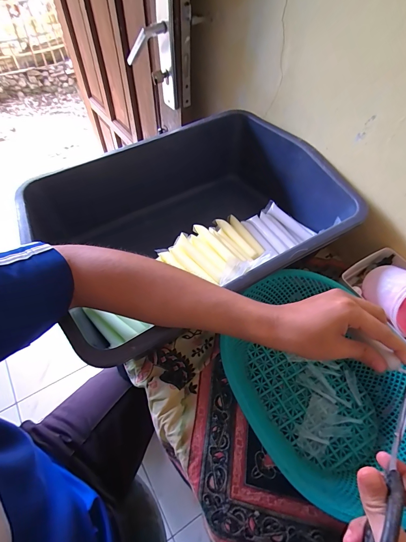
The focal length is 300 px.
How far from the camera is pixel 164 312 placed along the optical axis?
0.330 metres

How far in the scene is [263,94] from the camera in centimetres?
61.5

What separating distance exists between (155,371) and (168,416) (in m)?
0.067

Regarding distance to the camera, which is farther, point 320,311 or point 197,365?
point 197,365

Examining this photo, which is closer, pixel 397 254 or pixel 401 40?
pixel 401 40

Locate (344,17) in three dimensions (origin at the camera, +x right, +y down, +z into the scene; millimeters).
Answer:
(201, -360, 423)

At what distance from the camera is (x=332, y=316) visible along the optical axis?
0.297 m

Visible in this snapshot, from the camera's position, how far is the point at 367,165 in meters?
0.474

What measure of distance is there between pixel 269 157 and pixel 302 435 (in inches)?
20.80

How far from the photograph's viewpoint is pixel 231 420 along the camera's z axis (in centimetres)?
43.6

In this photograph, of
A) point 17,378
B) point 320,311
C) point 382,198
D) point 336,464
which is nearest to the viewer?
point 320,311

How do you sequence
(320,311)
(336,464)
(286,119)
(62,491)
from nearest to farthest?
(320,311), (62,491), (336,464), (286,119)

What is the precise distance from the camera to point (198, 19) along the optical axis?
630mm

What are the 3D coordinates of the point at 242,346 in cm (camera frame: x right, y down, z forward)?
(6.6, 12.4, 49.4)

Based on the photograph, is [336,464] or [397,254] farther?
[397,254]

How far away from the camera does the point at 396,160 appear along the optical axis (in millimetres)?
436

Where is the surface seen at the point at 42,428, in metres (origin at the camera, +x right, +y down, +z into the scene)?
(-0.279, 0.275, 0.519)

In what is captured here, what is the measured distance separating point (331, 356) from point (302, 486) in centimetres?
14.7

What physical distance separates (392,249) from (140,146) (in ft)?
1.602

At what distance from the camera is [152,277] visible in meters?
0.333

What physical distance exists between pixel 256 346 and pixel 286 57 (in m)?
0.507

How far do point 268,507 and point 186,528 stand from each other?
0.692 meters

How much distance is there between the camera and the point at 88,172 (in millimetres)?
554
